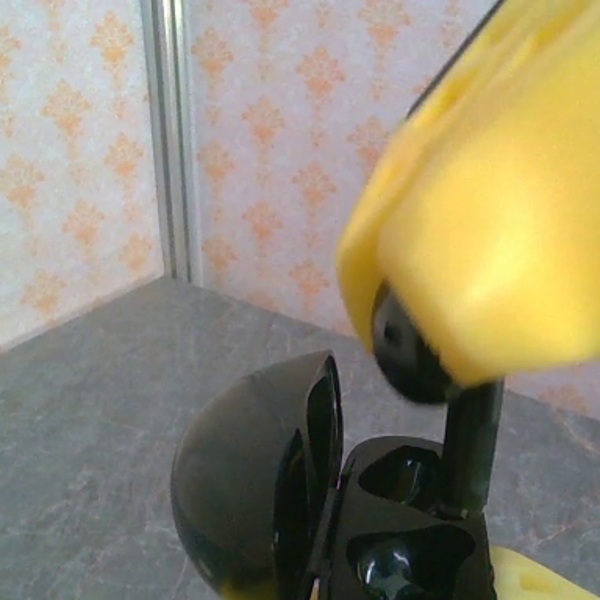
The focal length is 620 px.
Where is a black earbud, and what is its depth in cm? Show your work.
Location: (408, 347)
Endpoints: (373, 312), (436, 404)
Size in pixels = √((436 − 373)² + (404 − 312)²) = 112 px
Real size ≈ 1.1 cm
Depth = focal length × real size / size in pixels = 620 × 1.1 / 112 = 6.1 cm
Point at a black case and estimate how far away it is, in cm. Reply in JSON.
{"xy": [405, 586], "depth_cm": 7.7}
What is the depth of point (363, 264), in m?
0.063
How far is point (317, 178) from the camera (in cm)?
72.8
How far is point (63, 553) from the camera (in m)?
0.443
